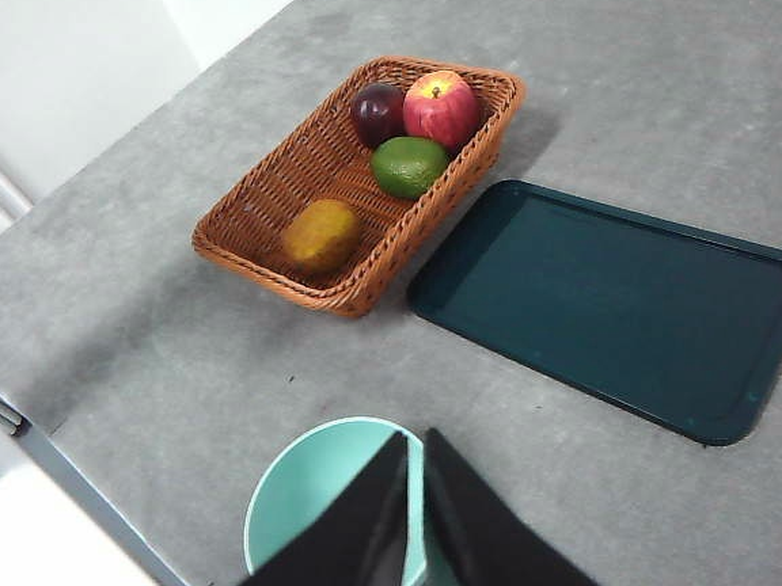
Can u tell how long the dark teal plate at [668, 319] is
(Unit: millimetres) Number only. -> 263
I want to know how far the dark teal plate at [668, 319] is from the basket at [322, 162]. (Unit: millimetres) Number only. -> 353
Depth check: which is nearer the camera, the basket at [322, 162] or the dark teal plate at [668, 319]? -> dark teal plate
